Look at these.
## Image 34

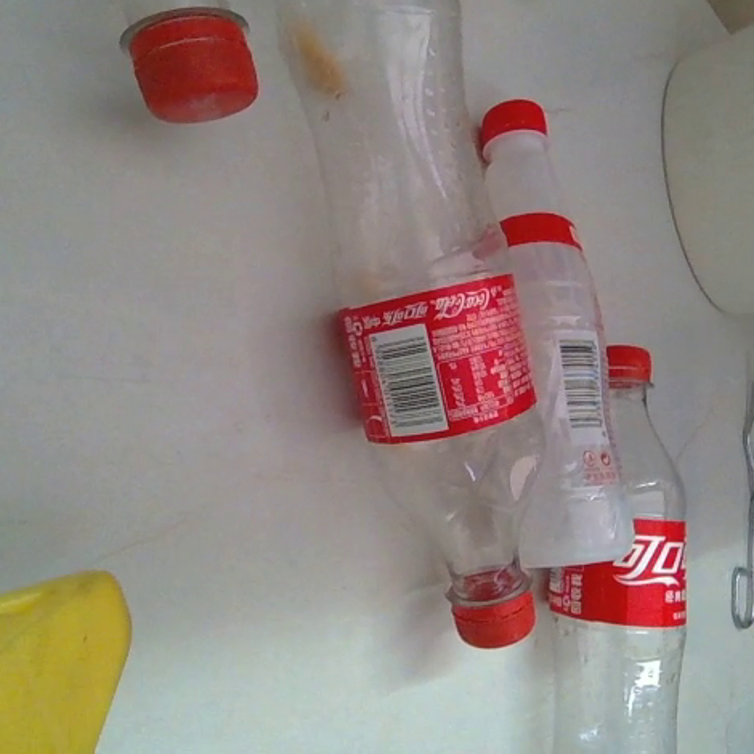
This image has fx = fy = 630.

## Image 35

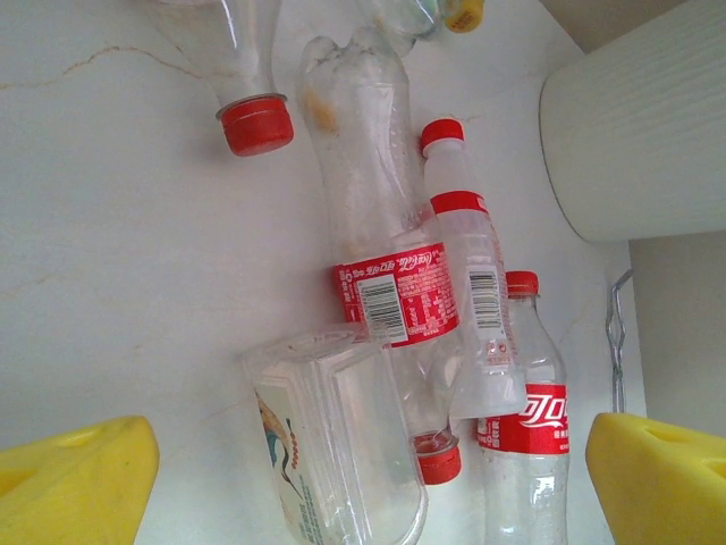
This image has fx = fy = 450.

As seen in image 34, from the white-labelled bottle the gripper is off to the left.
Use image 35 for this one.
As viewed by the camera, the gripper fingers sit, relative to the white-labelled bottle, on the left.
